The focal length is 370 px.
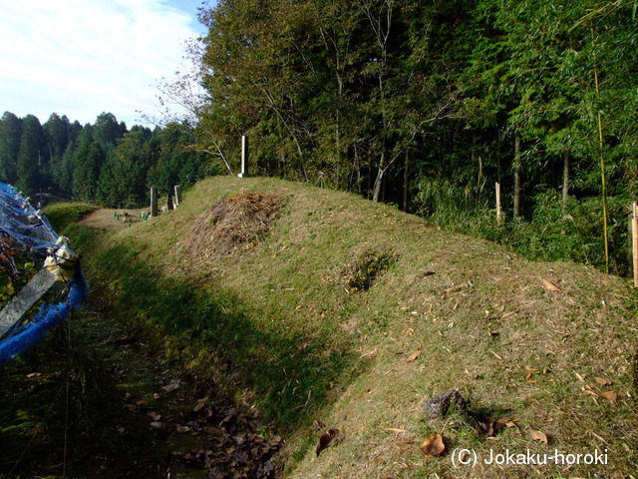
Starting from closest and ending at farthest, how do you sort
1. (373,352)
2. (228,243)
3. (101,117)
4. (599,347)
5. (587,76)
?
(599,347) → (373,352) → (587,76) → (228,243) → (101,117)

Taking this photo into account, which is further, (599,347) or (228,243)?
(228,243)

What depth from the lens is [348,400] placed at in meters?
3.12

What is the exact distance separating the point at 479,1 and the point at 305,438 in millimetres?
8571

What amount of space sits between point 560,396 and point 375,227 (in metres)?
3.32

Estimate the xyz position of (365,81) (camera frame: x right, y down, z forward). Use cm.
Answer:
(112, -381, 889)

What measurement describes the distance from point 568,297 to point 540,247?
7.77 feet

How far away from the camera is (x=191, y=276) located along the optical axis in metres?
6.06

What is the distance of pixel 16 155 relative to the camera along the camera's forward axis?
56188mm

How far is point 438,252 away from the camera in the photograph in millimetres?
4398

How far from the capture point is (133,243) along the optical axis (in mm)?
8719

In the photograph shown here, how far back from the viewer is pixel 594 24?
3545mm

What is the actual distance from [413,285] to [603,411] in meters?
2.00

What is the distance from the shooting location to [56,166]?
2133 inches

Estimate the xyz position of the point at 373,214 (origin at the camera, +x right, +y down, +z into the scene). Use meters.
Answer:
(0.87, -0.41, 5.88)

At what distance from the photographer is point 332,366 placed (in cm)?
359

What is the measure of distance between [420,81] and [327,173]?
2885 mm

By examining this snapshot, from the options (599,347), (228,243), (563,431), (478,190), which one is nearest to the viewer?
(563,431)

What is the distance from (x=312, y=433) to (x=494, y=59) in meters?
7.60

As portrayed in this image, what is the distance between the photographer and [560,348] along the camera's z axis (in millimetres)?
2762

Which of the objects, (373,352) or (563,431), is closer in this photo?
(563,431)

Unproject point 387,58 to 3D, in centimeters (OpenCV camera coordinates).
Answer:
(159, -421, 856)

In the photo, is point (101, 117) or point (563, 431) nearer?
point (563, 431)
